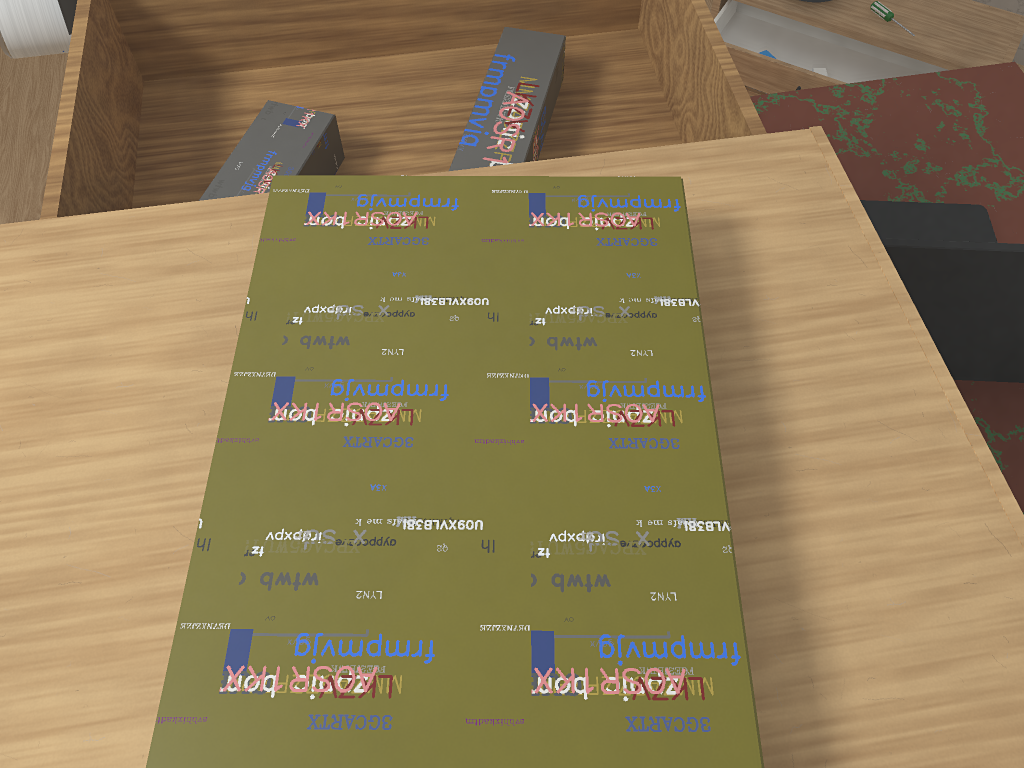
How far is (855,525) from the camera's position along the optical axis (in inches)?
12.17

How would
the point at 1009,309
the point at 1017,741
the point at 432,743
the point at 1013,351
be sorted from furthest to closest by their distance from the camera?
1. the point at 1013,351
2. the point at 1009,309
3. the point at 1017,741
4. the point at 432,743

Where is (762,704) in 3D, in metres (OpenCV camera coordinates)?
(0.080, 0.103, 0.276)

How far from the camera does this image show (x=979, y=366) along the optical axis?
2.818 ft

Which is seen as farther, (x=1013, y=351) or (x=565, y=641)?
(x=1013, y=351)

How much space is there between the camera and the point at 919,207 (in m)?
1.00

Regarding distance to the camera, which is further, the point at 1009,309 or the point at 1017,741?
the point at 1009,309

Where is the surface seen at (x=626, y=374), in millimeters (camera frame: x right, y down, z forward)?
(40, -3, 304)

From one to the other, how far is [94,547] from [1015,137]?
3.802ft

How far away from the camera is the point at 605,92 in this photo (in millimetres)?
601

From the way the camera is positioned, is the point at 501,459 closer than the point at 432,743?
No

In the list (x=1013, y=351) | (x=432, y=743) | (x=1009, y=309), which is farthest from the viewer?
(x=1013, y=351)

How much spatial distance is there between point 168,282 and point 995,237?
93.1 centimetres

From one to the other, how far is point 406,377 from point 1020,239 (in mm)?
941

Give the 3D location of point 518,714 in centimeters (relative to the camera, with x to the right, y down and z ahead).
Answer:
(0.2, 9.3, 24.3)

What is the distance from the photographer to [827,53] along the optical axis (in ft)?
6.27

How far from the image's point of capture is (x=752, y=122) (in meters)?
0.46

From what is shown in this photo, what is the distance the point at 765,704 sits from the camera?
27.6 centimetres

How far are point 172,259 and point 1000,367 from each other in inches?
31.38

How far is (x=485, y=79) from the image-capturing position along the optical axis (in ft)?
1.82

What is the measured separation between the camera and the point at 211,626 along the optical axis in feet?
0.84

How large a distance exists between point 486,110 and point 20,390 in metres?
0.32

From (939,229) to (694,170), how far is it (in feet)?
2.33
